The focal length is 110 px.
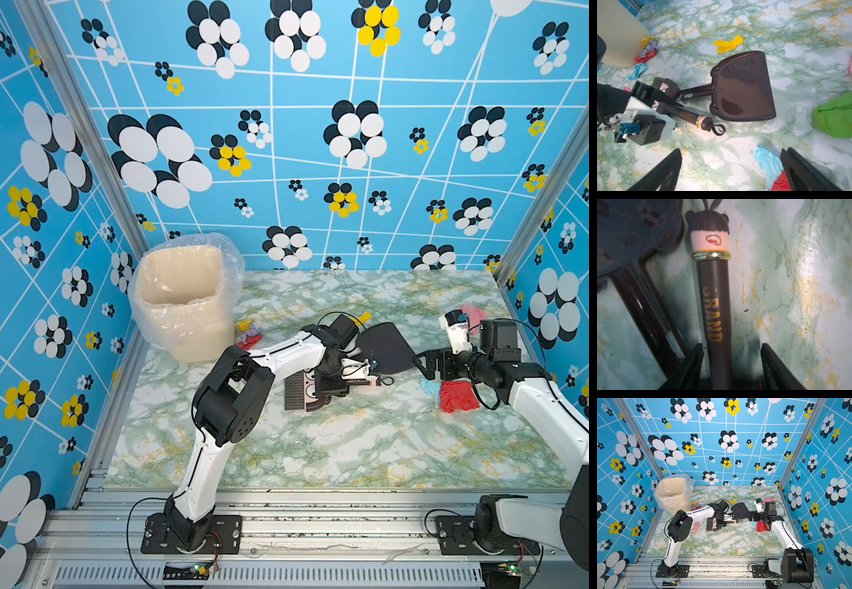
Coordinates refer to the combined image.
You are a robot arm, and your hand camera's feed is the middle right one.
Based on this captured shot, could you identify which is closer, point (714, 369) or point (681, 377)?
point (681, 377)

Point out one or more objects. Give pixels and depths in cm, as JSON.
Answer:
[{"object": "brush handle", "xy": [715, 298], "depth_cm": 8.1}]

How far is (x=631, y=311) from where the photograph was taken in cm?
10.1

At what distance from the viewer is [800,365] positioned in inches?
3.98

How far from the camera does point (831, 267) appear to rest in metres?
0.082

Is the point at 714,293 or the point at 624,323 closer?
the point at 714,293

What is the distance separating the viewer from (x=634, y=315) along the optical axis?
0.334 feet

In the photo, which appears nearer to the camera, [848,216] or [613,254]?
[848,216]

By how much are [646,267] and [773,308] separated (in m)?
0.126

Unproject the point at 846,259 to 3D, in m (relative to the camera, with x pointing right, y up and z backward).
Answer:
(0.099, 0.027, -0.079)

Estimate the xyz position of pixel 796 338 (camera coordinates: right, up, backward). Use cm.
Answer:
(6.6, -3.8, -9.7)

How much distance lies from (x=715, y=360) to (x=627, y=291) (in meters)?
0.095

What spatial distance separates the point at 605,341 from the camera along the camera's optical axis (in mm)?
132

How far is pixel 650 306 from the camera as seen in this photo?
10.3 centimetres

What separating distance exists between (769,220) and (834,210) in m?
0.050

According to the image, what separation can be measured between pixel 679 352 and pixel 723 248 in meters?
0.106

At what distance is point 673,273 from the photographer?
0.343 feet

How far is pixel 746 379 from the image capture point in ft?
0.370
